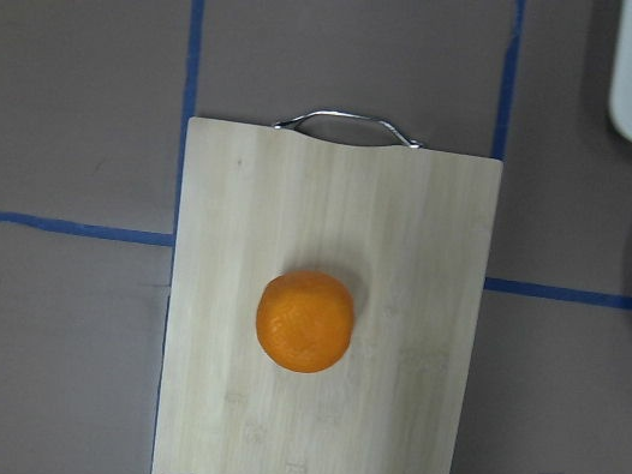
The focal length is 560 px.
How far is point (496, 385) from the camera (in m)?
0.451
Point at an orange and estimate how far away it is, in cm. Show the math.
Position in the image: (305, 315)
Edge pixels: (297, 371), (312, 270)
Span in the image = √((312 - 297)² + (371 - 270)²) = 102 px
Physical span ≈ 7.1 cm
Depth = focal length · physical span / span in the image = 560 · 7.1 / 102 = 39.0 cm
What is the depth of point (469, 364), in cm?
44.0
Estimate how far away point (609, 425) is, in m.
0.450
